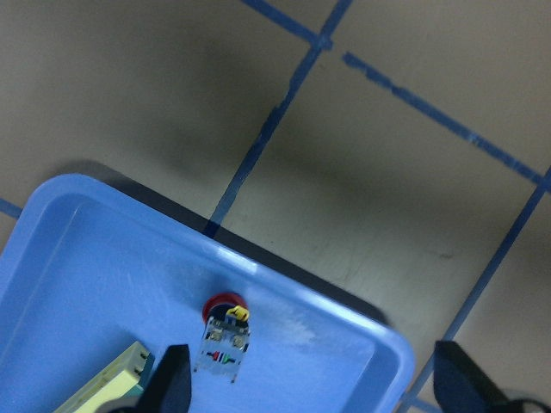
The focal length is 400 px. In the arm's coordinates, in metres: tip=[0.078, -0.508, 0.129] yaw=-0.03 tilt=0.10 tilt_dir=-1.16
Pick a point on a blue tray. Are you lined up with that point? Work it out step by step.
Blue tray: pixel (102, 274)
Spot straight below the gripper: (286, 249)
Error right in the image ≈ -0.133 m
Error up in the image ≈ -0.014 m
Image right, in the arm's axes = (cos(yaw), sin(yaw)) = (cos(-0.03), sin(-0.03)) = (1.000, -0.030)
Image up, in the arm's axes = (-sin(yaw), cos(yaw)) = (0.030, 1.000)
Move = error right · image right + error up · image up = -0.133 · (1.000, -0.030) + (-0.014) · (0.030, 1.000) = (-0.133, -0.010) m
New position = tip + move = (0.078, -0.508) + (-0.133, -0.010) = (-0.055, -0.518) m
Distance to move = √((-0.133)² + (-0.010)²) = 0.133 m
Lined up (within 0.02 m)? 0.133 ≥ 0.02, so no
